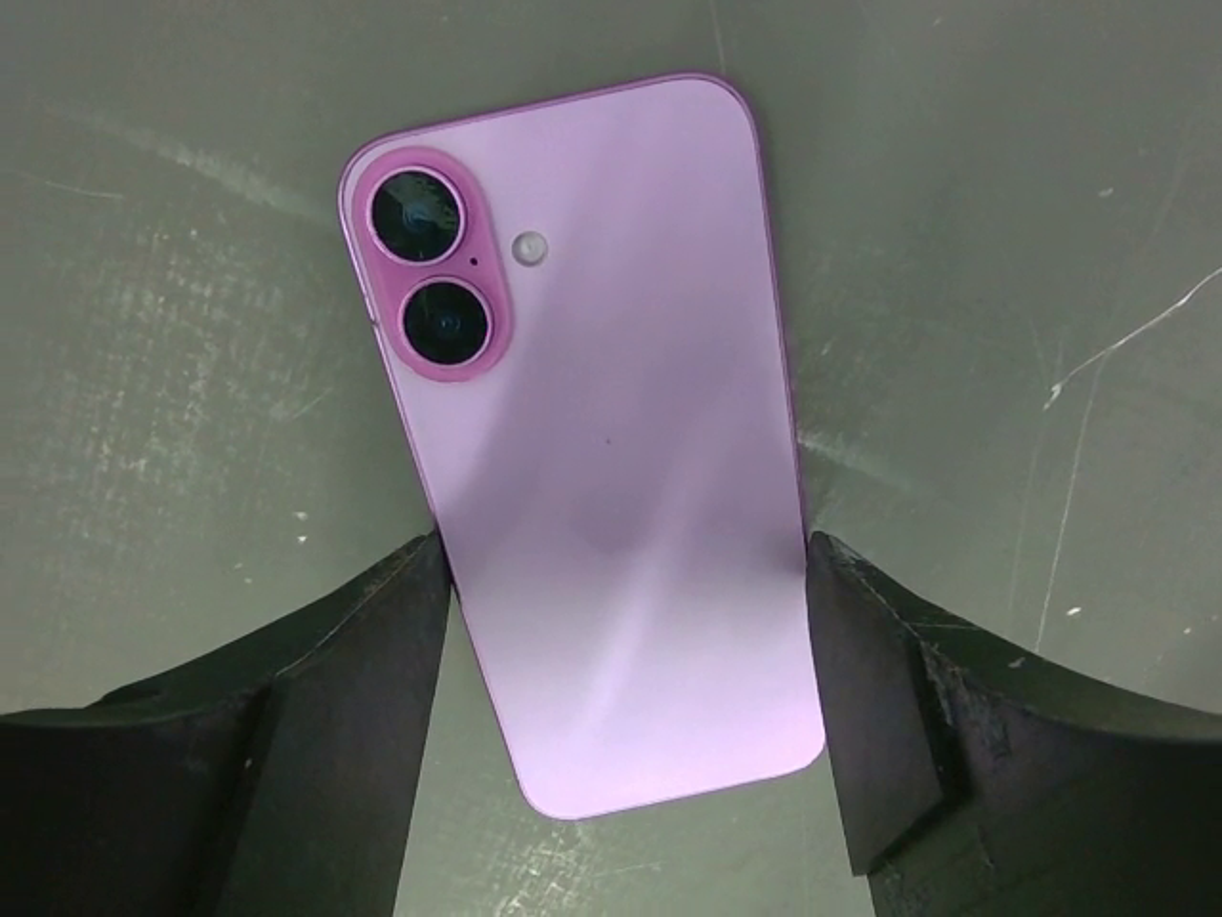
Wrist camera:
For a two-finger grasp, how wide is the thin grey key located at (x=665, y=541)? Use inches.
I can't answer that: there isn't a thin grey key in the photo.
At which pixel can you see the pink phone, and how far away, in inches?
(x=592, y=440), 5.4 inches
